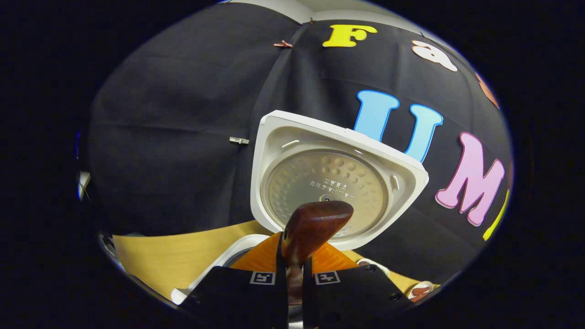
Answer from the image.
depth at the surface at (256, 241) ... 0.26 meters
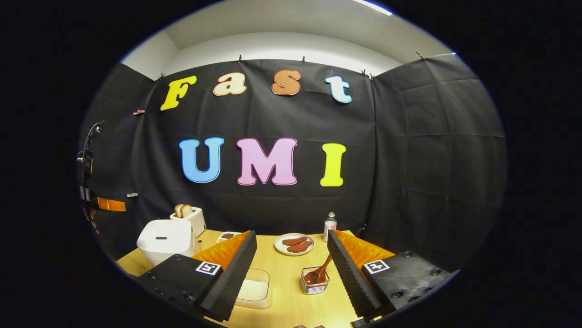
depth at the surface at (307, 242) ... 0.64 meters
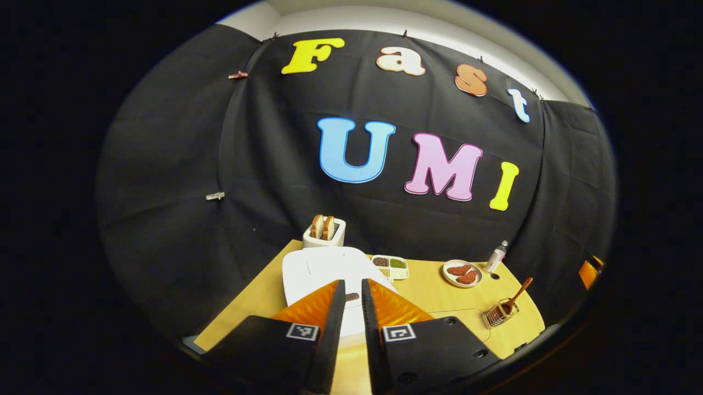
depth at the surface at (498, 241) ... 0.75 meters
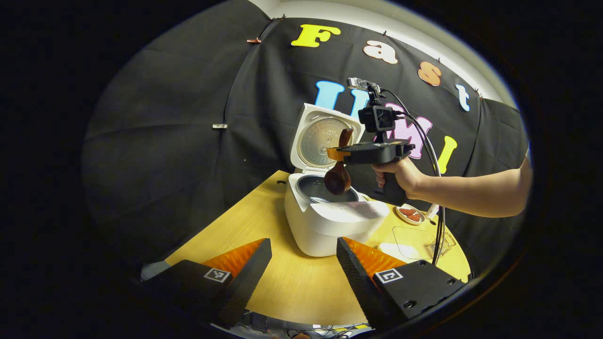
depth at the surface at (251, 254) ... 0.11 meters
